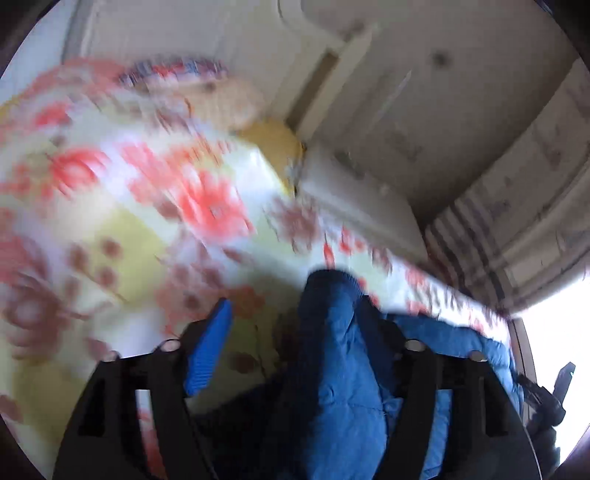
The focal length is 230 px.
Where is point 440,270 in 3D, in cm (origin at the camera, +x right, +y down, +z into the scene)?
(57.9, 10.5, 77.9)

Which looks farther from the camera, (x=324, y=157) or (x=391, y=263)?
(x=324, y=157)

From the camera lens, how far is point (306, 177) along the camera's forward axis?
634 millimetres

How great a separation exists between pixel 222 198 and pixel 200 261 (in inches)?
2.69

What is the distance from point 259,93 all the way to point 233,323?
820mm

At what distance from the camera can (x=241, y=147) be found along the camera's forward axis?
0.241 metres

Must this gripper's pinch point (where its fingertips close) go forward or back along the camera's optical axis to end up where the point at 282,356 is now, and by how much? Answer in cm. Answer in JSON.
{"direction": "forward", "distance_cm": 2.8}

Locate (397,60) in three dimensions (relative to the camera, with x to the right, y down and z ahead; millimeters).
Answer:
(379, -688, 578)

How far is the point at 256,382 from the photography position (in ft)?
0.450

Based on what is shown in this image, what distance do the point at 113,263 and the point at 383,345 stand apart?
15.4cm

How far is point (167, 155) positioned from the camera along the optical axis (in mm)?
166

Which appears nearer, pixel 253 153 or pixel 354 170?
pixel 253 153

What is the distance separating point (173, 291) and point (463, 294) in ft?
2.872

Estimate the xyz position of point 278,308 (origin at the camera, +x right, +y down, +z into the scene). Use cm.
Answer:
(-1.5, 5.3, 18.3)

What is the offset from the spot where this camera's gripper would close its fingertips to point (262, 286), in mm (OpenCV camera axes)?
(-28, 1, 58)

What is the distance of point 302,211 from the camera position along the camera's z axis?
273mm

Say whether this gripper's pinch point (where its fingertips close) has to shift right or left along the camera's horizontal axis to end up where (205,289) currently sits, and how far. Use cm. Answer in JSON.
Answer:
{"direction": "left", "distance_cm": 6.8}

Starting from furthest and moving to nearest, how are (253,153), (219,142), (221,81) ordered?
(221,81), (253,153), (219,142)

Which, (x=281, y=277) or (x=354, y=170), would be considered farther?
(x=354, y=170)

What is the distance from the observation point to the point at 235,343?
149 millimetres

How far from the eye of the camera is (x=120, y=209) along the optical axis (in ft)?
0.399

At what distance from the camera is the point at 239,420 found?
0.370 ft

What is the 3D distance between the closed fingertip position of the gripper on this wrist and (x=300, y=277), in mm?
81

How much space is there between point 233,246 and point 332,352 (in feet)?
0.400

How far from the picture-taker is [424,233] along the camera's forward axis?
826mm

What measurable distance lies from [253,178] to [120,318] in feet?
0.635

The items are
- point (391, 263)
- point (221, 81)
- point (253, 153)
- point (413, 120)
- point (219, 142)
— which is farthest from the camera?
point (413, 120)
